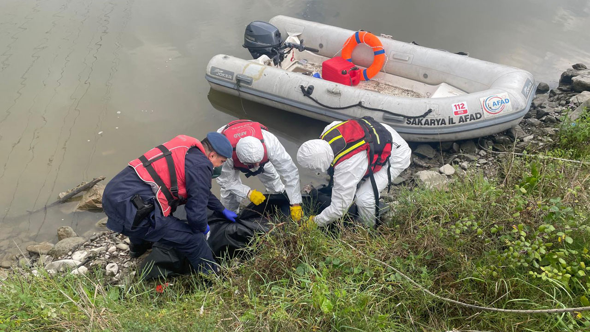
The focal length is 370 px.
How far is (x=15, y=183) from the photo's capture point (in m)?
4.41

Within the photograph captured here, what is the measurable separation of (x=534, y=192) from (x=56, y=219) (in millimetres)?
4469

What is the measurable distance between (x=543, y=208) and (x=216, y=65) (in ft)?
14.3

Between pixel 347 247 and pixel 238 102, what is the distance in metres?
3.67

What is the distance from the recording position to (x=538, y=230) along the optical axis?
198 centimetres

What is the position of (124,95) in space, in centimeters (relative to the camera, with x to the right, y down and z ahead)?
(-261, -109, 571)

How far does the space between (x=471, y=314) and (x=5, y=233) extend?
4.36m

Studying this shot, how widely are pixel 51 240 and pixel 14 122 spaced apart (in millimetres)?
2501

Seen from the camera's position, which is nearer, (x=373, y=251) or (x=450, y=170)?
(x=373, y=251)

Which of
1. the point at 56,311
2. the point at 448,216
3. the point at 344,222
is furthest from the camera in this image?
the point at 344,222

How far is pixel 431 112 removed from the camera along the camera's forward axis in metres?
4.14

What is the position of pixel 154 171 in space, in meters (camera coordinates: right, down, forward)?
(-0.95, 0.04, 2.50)

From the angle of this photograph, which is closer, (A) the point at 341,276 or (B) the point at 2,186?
(A) the point at 341,276

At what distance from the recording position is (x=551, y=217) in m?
2.01

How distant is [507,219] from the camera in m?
2.08

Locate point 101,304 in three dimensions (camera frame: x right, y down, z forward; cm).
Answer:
(-109, 78, 210)

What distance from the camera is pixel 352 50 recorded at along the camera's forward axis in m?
5.51

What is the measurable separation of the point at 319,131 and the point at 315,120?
195 mm

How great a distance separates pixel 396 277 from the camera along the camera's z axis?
7.12 ft

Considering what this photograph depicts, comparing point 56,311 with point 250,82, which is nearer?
point 56,311

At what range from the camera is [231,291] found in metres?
2.27

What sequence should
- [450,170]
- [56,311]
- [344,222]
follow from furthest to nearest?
[450,170] → [344,222] → [56,311]

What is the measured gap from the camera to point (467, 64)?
4.88 m
